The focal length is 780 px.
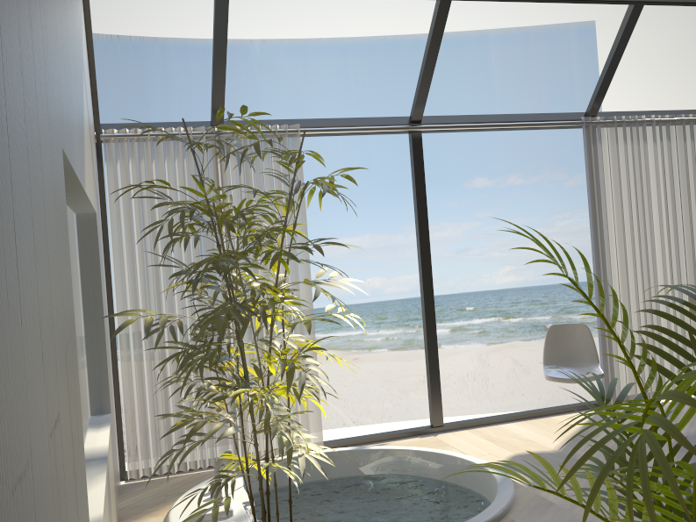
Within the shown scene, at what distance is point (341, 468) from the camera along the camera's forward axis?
440 cm

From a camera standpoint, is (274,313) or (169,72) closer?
(274,313)

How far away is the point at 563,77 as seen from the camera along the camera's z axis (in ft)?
51.6

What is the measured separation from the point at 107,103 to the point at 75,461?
13.9 metres

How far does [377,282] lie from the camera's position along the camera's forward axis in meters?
15.8

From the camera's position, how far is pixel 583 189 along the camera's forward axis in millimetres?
15749

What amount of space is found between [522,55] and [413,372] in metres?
6.85

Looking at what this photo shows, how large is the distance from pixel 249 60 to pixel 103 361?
486 inches

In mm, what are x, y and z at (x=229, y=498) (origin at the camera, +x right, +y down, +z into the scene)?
(-334, 671, 2217)

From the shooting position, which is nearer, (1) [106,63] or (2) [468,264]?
(1) [106,63]

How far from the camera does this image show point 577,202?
1577cm

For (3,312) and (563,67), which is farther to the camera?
(563,67)

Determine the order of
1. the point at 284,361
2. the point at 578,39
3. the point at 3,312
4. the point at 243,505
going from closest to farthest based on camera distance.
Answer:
1. the point at 3,312
2. the point at 284,361
3. the point at 243,505
4. the point at 578,39

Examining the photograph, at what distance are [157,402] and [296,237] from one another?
131 cm

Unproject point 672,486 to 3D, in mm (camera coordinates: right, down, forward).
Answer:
(414, 287, 990)

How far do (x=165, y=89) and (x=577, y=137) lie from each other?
27.0ft

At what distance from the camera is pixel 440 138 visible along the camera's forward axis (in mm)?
15799

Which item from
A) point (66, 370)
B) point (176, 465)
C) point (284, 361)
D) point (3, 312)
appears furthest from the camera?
point (176, 465)

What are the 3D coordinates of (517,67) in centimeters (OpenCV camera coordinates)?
(347, -396, 1577)

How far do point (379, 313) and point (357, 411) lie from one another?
202 centimetres

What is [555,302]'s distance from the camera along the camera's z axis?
52.0 feet

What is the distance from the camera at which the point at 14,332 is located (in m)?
0.76

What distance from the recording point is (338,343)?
51.4 ft
